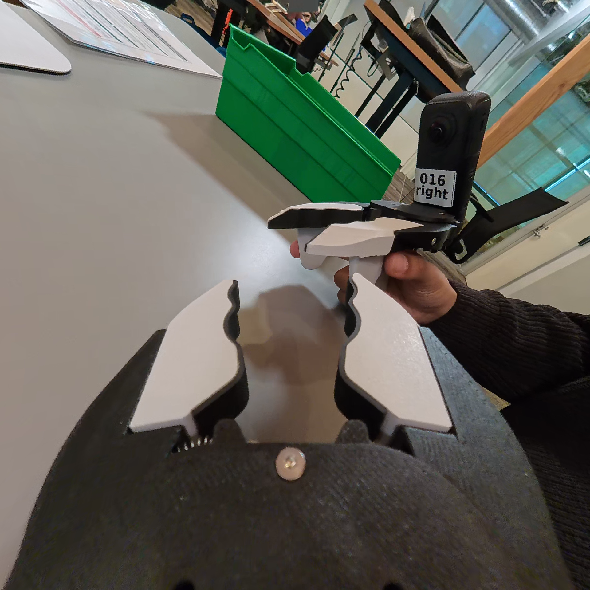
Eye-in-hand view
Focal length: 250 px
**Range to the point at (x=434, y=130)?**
19.5 cm.

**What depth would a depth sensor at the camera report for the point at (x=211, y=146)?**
32.0 cm.

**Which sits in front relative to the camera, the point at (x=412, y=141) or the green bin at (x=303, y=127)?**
The green bin at (x=303, y=127).

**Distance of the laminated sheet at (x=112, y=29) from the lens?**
35.3 cm.

